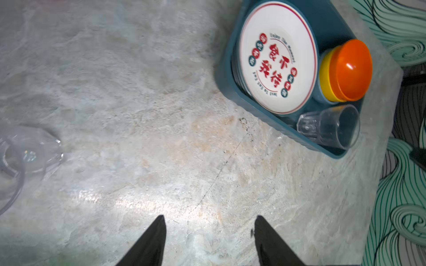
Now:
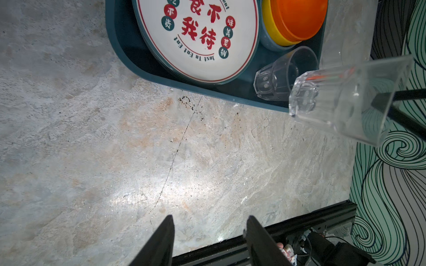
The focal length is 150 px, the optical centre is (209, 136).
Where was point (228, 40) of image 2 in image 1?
[289, 84]
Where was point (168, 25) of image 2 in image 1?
[252, 62]
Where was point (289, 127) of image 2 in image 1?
[318, 171]
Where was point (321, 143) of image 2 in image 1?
[342, 196]
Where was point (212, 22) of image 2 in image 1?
[281, 68]
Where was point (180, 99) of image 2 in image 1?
[240, 119]
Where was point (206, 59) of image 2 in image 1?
[271, 94]
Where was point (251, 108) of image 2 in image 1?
[291, 143]
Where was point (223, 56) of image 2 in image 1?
[284, 95]
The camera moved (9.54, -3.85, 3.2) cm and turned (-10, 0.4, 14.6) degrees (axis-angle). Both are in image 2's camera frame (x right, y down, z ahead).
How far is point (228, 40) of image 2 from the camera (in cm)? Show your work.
Match in image 1: (289, 84)
Lens distortion: small, but non-square pixels can throw off triangulation
Estimated depth ~ 25.6 cm
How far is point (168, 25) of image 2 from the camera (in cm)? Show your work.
Match in image 1: (252, 62)
Lens distortion: small, but non-square pixels can throw off triangulation
Estimated depth ~ 21.6 cm
